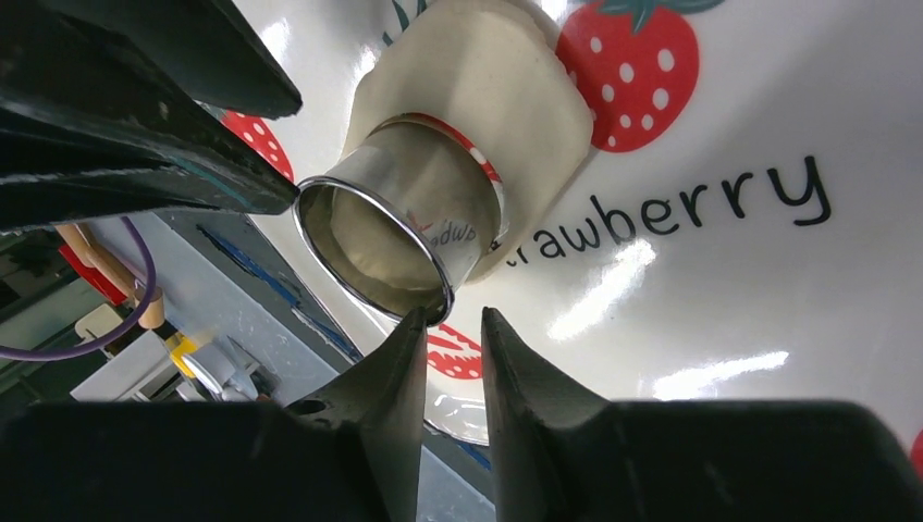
How far forward, along the gripper's axis, is the cutter seen at (430, 212) from the tips of the jaws (inches)?
=> 0.6 inches
Along the approach axis only, how far from the fingertips to the dough seen at (512, 98)?
A. 2.1 inches B. 1.0 inches
=> B
